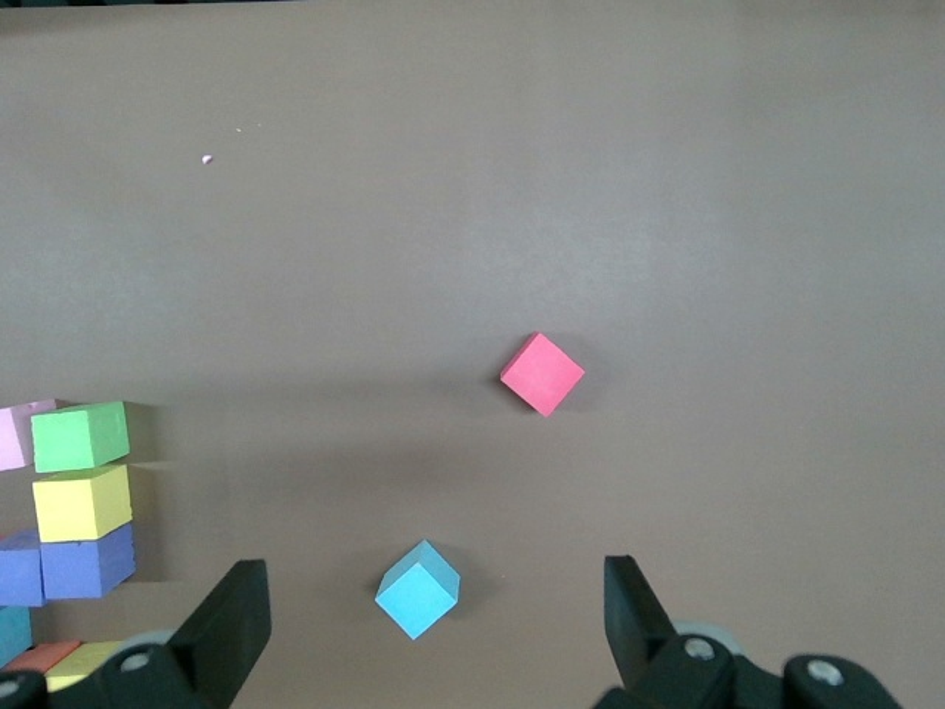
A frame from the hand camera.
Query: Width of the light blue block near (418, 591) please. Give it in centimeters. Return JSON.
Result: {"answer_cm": 7.8}
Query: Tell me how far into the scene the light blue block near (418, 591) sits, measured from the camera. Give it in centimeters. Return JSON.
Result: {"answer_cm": 57.2}
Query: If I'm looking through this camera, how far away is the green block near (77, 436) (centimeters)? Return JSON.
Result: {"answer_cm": 55.8}
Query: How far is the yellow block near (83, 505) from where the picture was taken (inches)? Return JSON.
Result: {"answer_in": 22.4}
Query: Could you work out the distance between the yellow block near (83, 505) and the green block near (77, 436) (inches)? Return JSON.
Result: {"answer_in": 2.8}
